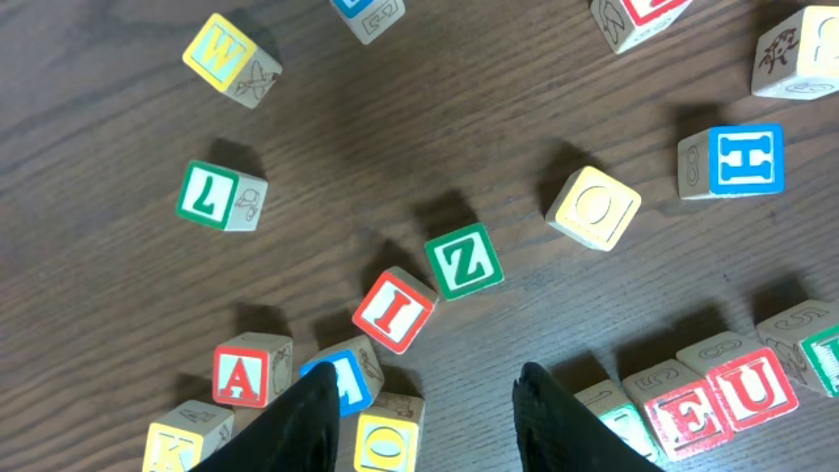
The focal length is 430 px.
When adding a border on one side to centre the wooden block @ <738, 365>, which side is left without a border, right or left?
Answer:
left
Viewing this image upside down (turned, not mirrored), which side of the wooden block @ <738, 365> is the wooden cube @ <595, 207> on, right or left?
Answer:
right
If you ran np.fliplr on the photo, which side would the wooden cube @ <595, 207> appear on, left or right?
Answer:
left
